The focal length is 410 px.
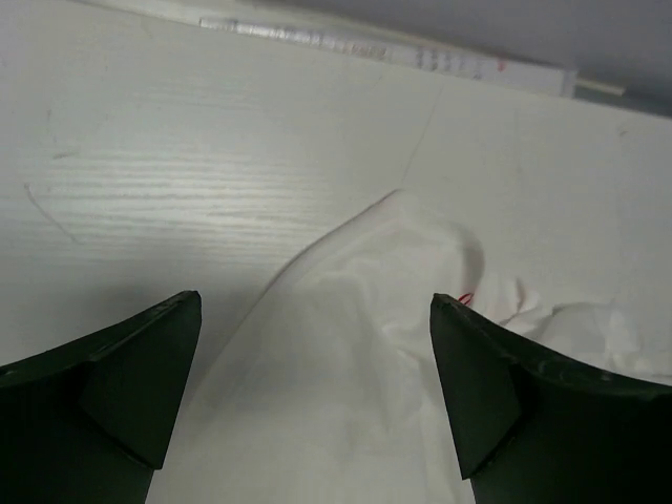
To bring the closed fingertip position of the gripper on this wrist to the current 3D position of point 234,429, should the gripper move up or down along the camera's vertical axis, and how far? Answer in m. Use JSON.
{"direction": "down", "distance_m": 0.092}

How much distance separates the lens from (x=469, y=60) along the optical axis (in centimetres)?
31.6

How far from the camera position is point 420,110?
0.297m

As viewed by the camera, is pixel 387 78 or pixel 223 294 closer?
pixel 223 294

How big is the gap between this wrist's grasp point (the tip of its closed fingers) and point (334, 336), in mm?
135

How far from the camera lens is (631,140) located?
0.382 meters

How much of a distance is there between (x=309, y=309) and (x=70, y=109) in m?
0.176

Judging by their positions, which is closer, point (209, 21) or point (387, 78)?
point (209, 21)

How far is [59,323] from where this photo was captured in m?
0.219

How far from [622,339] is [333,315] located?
0.991ft

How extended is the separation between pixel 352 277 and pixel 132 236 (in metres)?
0.138

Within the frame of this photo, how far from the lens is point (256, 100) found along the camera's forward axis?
0.253 metres

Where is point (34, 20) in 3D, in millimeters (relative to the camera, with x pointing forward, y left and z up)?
(210, 151, 121)

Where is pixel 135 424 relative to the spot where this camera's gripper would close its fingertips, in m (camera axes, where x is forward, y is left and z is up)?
(-0.048, 0.042, -0.025)

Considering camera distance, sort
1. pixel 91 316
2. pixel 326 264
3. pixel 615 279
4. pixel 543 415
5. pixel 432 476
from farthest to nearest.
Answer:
pixel 615 279
pixel 432 476
pixel 326 264
pixel 91 316
pixel 543 415

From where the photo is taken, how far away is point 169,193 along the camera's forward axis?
0.777 feet

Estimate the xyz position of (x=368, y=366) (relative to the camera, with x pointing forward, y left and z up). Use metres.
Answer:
(0.288, -0.028, -0.078)

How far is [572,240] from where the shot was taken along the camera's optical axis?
359 mm

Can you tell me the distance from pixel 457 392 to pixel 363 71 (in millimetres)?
231

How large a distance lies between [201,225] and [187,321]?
118 millimetres

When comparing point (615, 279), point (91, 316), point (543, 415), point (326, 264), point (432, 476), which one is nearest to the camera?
point (543, 415)

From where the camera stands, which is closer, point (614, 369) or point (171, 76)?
point (171, 76)

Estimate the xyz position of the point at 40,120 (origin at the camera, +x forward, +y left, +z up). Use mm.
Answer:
(212, 150, 71)

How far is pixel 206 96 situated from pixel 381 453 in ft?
0.873

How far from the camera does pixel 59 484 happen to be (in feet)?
0.251

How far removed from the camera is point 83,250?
22.2 cm

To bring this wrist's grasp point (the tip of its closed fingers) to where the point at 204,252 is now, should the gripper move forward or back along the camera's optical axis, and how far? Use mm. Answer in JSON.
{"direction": "forward", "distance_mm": 96}
